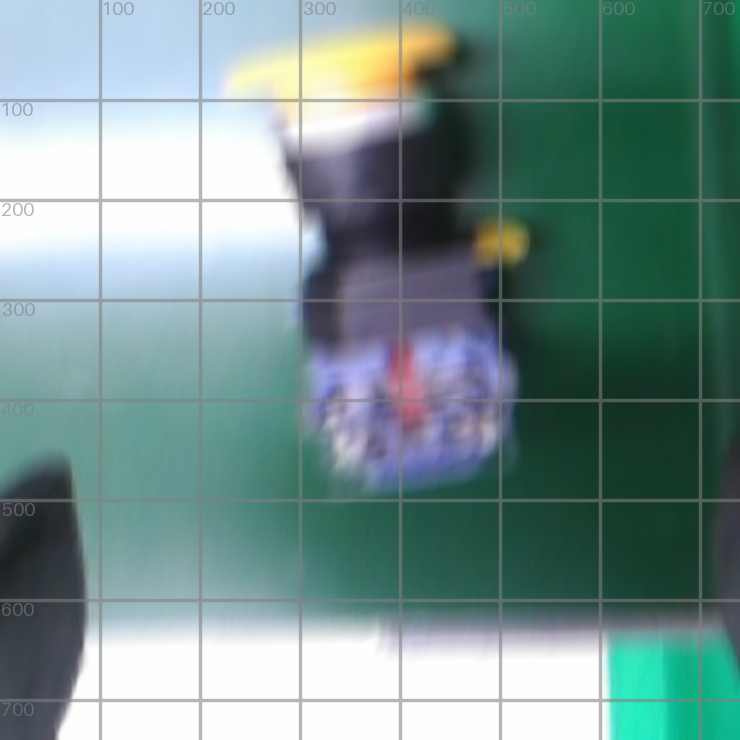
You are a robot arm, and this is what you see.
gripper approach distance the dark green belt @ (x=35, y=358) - 87 millimeters
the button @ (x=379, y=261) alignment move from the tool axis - left: 5 millimeters, up: 7 millimeters
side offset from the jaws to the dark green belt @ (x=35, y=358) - left: 73 millimeters
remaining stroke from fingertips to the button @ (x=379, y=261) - 66 millimeters
